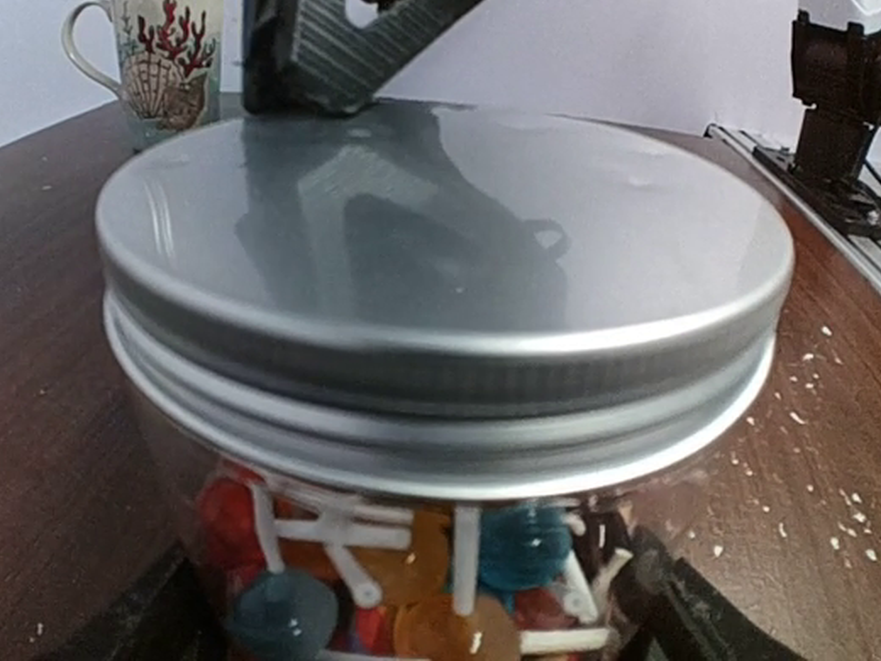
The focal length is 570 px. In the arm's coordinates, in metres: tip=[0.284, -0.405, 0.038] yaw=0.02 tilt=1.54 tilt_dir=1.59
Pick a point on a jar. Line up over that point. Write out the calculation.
Jar: pixel (443, 351)
Going straight down, the gripper lands at: (420, 567)
Gap right in the picture ≈ -0.001 m
Gap up in the picture ≈ -0.026 m (measured parallel to the ground, though from here the point appears above the landing spot)
Picture right, in the arm's axes = (cos(yaw), sin(yaw)) = (cos(0.02), sin(0.02)) = (1.000, 0.020)
Picture up, in the arm's axes = (-sin(yaw), cos(yaw)) = (-0.020, 1.000)
Move = gap right × picture right + gap up × picture up = -0.001 × (1.000, 0.020) + (-0.026) × (-0.020, 1.000) = (0.000, -0.026) m
New position = tip + move = (0.284, -0.405) + (0.000, -0.026) = (0.284, -0.431) m
Distance to move = √(0.000² + (-0.026)²) = 0.026 m
Lined up before moving (within 0.02 m)? 0.026 ≥ 0.02, so no
